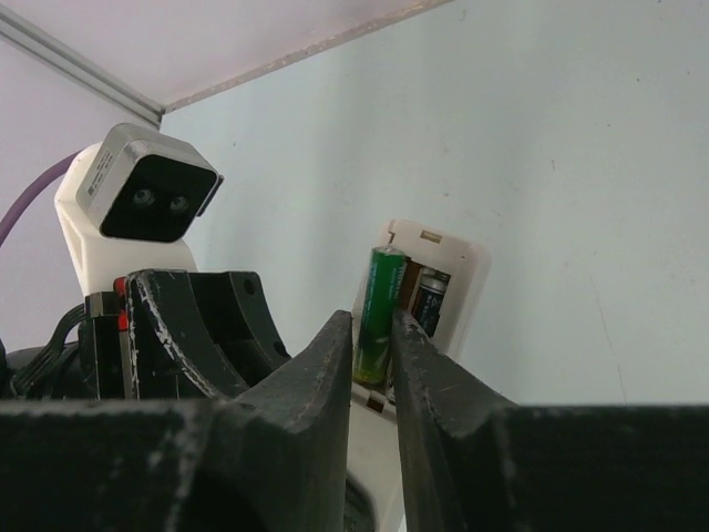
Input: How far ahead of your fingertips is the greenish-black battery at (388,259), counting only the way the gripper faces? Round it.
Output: approximately 1 cm
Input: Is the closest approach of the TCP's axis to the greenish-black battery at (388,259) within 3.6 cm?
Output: yes
